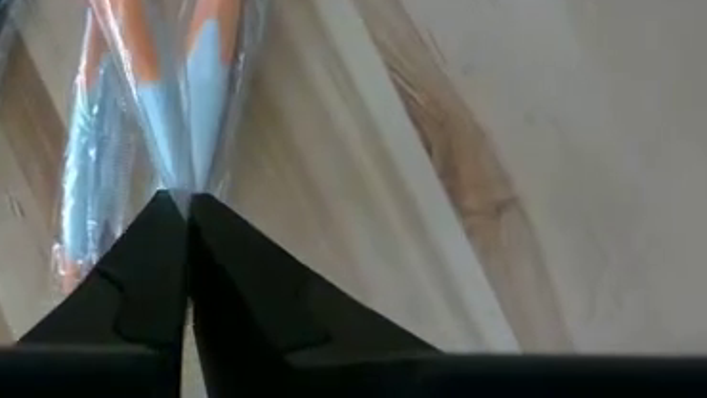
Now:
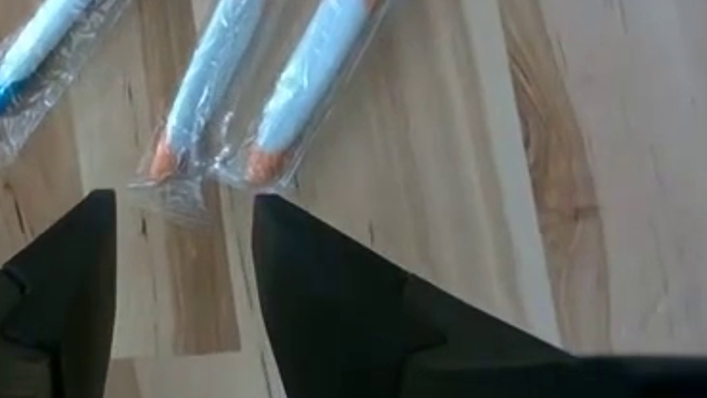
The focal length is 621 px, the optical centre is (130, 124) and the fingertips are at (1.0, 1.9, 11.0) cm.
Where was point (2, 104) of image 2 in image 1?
out of view
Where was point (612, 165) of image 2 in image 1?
[518, 152]
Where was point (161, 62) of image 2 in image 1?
[39, 166]
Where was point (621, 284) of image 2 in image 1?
[562, 270]
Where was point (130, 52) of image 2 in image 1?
[6, 165]
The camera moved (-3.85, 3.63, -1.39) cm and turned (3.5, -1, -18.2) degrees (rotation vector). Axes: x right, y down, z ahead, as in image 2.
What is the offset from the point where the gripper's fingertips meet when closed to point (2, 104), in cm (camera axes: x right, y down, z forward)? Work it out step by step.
In image 1: out of view, so can't triangulate
Depth by eye ≈ 20.7 cm
Right of the camera = (x - centre x) × depth / focal length = (2 - 130) × 20.7 / 621 = -4.3 cm
Down from the camera = (y - centre y) × depth / focal length = (104 - 124) × 20.7 / 621 = -0.7 cm
Offset = (right, down, depth) - fingertips = (-4.3, -0.7, 20.7) - (1.0, 1.9, 11.0) = (-5.3, -2.6, 9.7) cm
Would the fingertips close on that exact spot? no
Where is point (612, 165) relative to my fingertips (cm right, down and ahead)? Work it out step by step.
In image 1: (518, 152)
Lens distortion: small
Corrected for the turn = (518, 152) rotated by (-3.5, 1, 18.2) degrees = (502, 314)
Parallax in y = 314 - 165 = 149 px
Pixels from centre = 314 - 124 = 190 px
Depth = (focal length × move down - pixels from centre × move ahead) / parallax = (621 × 3.63 - 190 × (-1.39)) / 149 = (2254.23 - (-264.1)) / 149 = 2518.33 / 149 = 16.9 cm
Right of the camera ≈ 13.3 cm
Down from the camera ≈ 1.1 cm
Offset = (right, down, depth) - fingertips = (13.3, 1.1, 16.9) - (1.0, 1.9, 11.0) = (12.3, -0.8, 5.9) cm
Would the fingertips close on that exact spot? no
